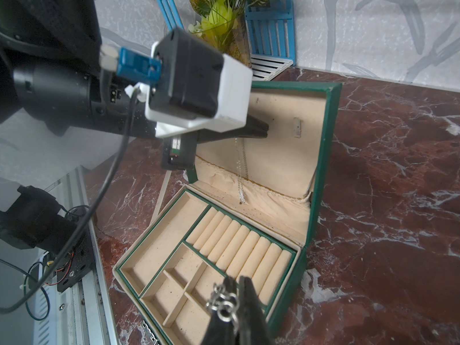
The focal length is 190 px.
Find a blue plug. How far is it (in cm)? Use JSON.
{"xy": [134, 67], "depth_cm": 8.5}
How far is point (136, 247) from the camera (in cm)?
30.8
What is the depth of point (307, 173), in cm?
22.0
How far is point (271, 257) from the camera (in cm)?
24.2
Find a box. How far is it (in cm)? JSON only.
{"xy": [329, 128], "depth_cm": 17.2}
